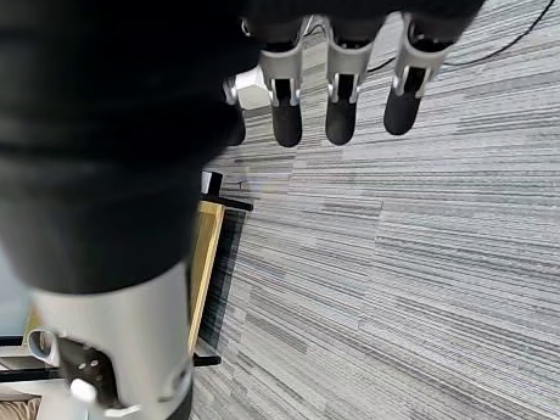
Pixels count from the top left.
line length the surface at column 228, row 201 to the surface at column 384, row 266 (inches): 24
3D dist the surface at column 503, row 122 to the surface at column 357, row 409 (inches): 25
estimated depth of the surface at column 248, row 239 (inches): 51
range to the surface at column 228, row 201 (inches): 51
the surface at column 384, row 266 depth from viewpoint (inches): 33
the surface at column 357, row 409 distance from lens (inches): 32
